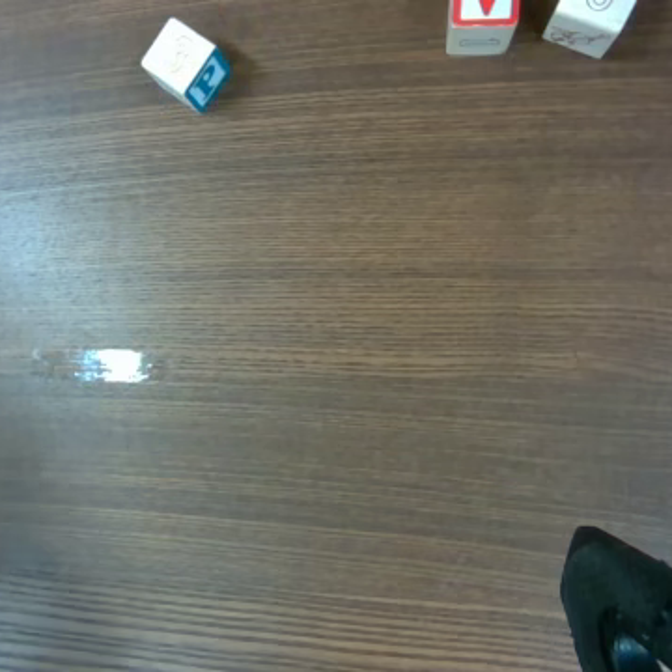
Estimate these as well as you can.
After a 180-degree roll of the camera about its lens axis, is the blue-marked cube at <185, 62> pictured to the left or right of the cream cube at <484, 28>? Right.
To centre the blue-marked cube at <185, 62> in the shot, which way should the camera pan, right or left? Left.
